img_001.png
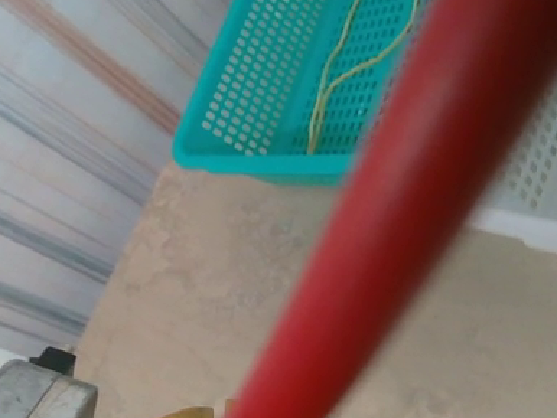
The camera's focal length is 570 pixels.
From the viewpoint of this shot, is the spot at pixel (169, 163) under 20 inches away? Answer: no
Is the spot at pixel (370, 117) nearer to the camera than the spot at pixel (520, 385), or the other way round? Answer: spot at pixel (520, 385)
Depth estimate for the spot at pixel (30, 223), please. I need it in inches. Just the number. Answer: 25
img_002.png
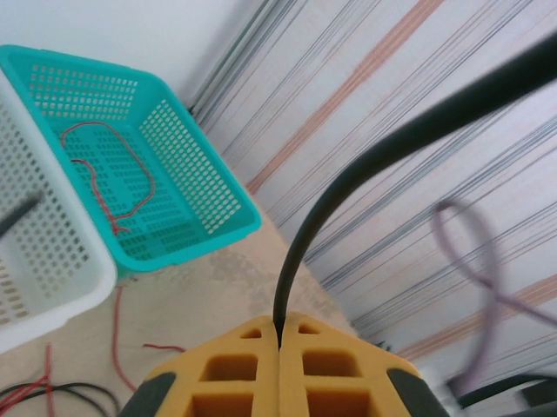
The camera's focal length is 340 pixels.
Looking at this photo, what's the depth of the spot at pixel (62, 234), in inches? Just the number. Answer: 14
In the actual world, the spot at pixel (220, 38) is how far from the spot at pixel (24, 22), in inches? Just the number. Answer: 16
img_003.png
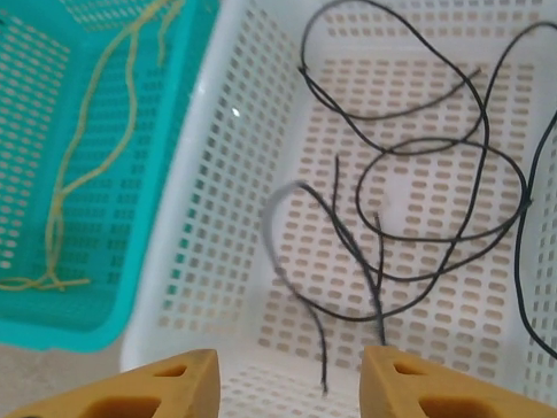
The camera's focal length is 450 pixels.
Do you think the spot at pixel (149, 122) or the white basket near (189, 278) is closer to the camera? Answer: white basket near (189, 278)
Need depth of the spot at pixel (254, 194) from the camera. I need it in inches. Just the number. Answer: 14
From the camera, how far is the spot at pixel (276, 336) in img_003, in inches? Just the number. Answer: 14
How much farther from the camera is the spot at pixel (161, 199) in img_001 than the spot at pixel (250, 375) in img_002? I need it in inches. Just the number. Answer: 23
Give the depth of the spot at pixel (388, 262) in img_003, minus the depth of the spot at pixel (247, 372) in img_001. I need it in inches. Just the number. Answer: -6
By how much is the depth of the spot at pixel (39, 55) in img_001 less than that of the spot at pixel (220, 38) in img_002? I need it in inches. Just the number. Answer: 7
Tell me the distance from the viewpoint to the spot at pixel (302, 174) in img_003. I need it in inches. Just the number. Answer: 15
